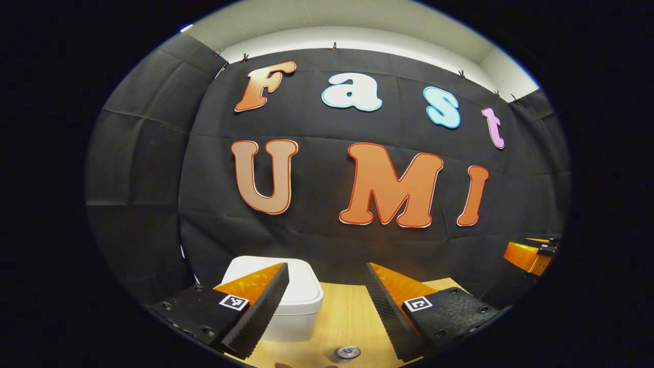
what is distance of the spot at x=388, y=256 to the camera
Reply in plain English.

I'd estimate 61.9 cm.

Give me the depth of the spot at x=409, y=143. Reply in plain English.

54.7 cm from the camera.

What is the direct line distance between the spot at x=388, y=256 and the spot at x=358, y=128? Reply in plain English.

It's about 61.1 cm.

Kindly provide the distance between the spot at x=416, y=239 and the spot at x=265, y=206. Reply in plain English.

Best guess: 63.9 cm.

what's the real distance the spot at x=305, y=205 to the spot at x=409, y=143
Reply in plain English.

The distance is about 47.7 cm.

